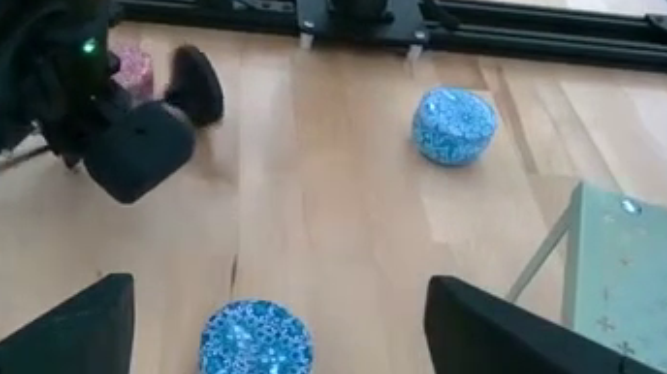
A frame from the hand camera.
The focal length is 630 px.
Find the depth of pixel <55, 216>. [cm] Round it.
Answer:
~41 centimeters.
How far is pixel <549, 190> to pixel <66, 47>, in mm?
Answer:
~391 millimeters.
